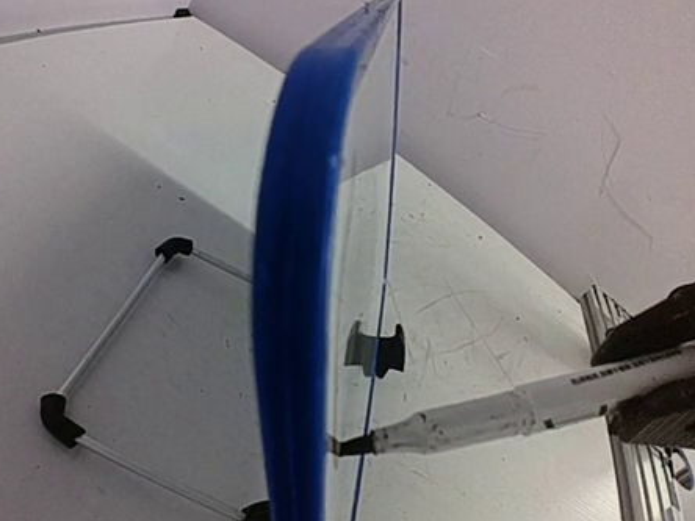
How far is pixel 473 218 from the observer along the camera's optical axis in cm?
70.8

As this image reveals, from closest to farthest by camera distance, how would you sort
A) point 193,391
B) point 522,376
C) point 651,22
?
1. point 193,391
2. point 522,376
3. point 651,22

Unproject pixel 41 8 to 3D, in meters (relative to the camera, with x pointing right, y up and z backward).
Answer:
(-0.313, 0.269, -0.451)

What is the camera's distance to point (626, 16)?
0.593 metres

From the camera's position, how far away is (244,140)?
503 millimetres

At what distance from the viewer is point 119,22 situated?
0.567 m

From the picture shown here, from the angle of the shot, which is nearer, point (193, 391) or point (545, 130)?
point (193, 391)

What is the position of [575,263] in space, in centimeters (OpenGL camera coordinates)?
(34.0, -0.2, -74.9)

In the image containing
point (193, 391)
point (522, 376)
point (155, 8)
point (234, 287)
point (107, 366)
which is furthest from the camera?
point (155, 8)

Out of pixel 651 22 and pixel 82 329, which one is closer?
pixel 82 329

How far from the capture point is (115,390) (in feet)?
0.777

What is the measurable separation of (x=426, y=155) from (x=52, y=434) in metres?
0.634

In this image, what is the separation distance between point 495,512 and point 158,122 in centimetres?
41.0

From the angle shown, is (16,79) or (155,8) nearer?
(16,79)

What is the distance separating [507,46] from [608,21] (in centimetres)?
14.4

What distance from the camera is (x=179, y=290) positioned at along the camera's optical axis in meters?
0.312

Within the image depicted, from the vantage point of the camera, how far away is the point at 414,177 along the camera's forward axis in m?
0.692

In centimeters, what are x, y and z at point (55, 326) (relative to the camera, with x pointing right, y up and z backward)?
(-14.8, -3.2, -24.1)

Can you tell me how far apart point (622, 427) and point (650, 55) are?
690mm

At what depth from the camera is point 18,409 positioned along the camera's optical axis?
0.649 ft

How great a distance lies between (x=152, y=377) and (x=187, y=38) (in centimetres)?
52.6

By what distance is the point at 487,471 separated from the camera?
0.346 m

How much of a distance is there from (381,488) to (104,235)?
0.742ft
